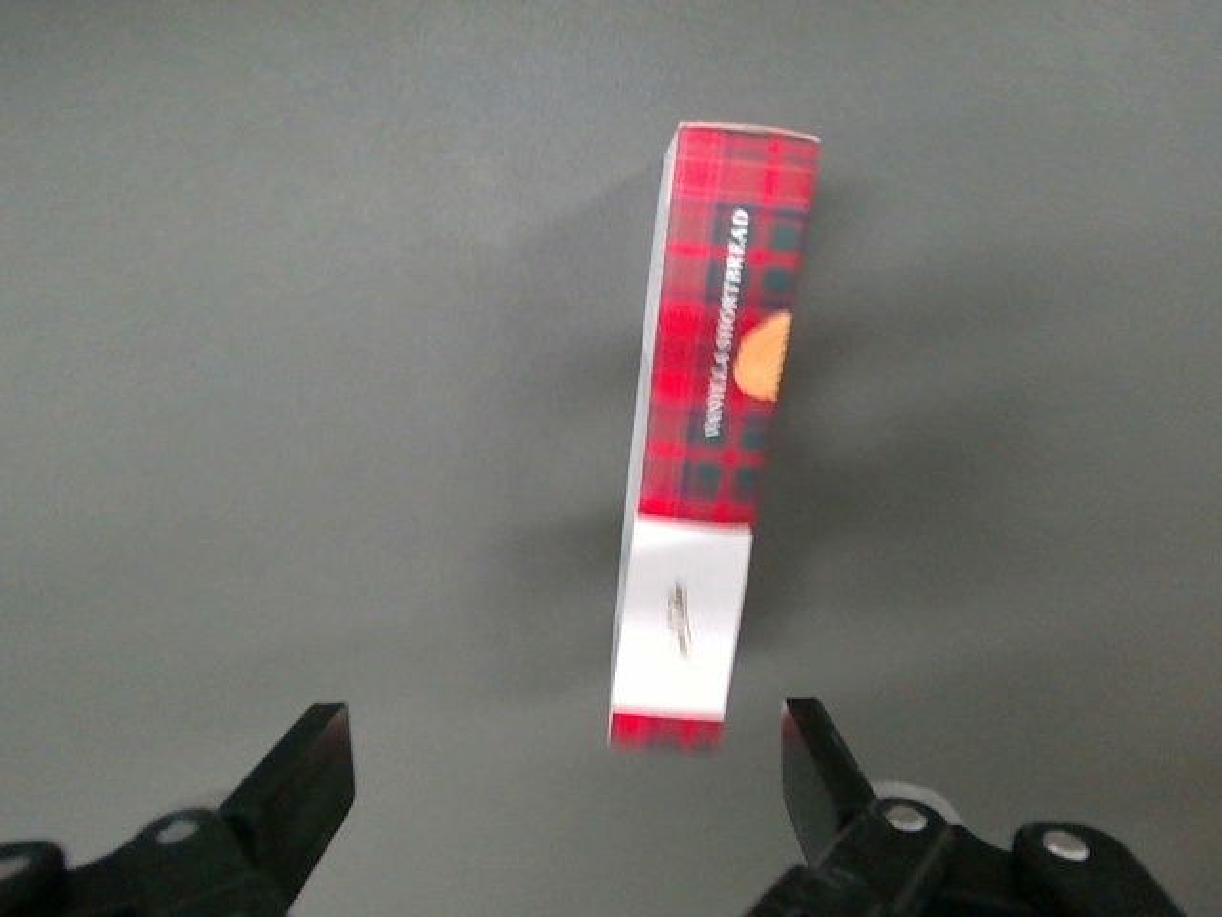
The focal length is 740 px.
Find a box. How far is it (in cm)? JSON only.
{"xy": [736, 195], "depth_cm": 21.0}
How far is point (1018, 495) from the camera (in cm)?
34.1
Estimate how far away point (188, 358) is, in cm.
32.8
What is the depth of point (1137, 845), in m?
0.400
